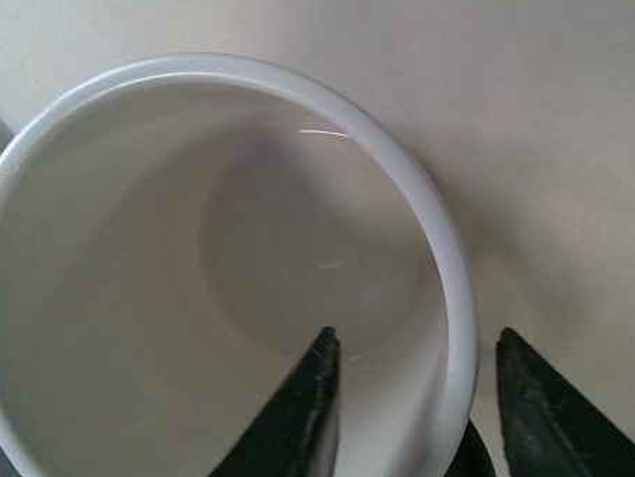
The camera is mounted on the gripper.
the plate near (596, 86) camera distance: 15.6 cm.
the spot at pixel (505, 268) camera distance: 16.8 cm.
the spot at pixel (366, 349) camera distance: 17.9 cm.
the spot at pixel (3, 116) camera distance: 19.9 cm.
